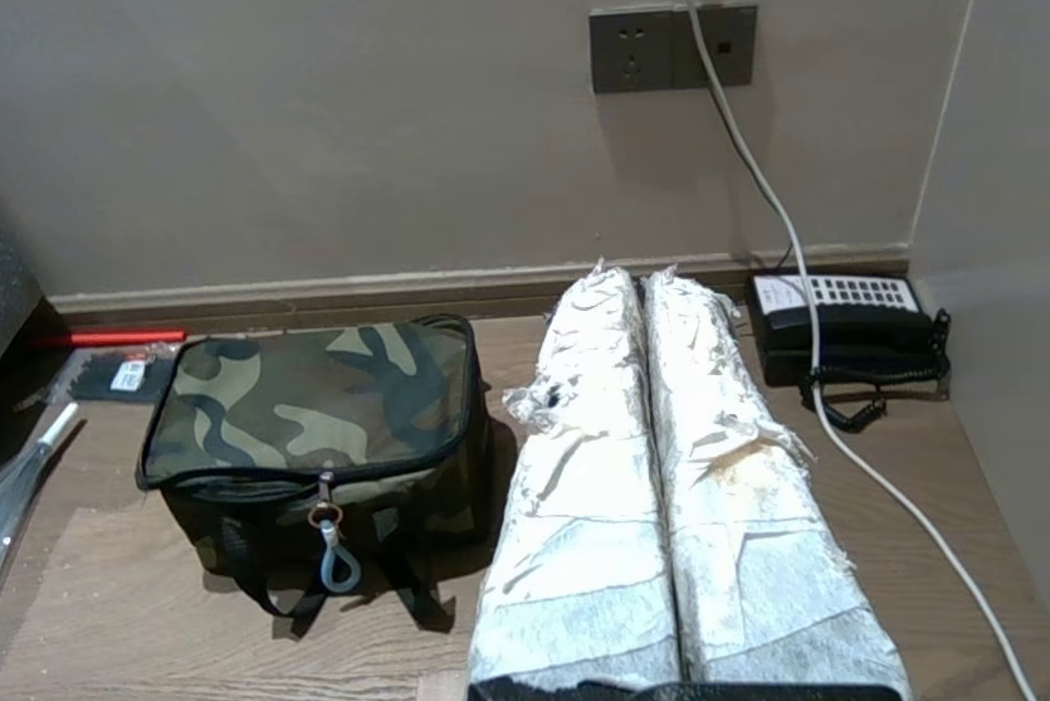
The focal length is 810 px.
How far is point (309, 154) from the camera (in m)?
0.96
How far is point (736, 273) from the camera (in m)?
1.08
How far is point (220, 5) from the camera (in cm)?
83.1
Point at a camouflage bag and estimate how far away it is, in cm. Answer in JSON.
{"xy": [317, 448], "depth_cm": 75.4}
